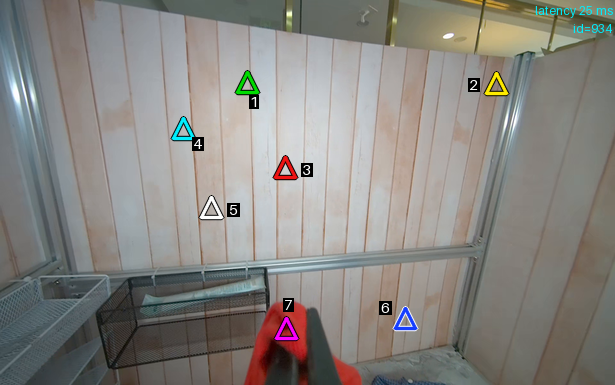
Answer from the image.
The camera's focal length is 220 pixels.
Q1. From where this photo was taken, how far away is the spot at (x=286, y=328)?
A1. About 8.1 centimetres.

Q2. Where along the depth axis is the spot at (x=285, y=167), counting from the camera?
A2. About 58.1 centimetres.

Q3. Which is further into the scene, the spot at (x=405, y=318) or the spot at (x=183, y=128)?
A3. The spot at (x=405, y=318).

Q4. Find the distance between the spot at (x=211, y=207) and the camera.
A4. About 55.8 centimetres.

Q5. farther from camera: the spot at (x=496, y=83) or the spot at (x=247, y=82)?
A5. The spot at (x=496, y=83).

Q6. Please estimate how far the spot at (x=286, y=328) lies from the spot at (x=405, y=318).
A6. About 86.6 centimetres.

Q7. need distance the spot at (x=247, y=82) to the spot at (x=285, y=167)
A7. About 21.3 centimetres.

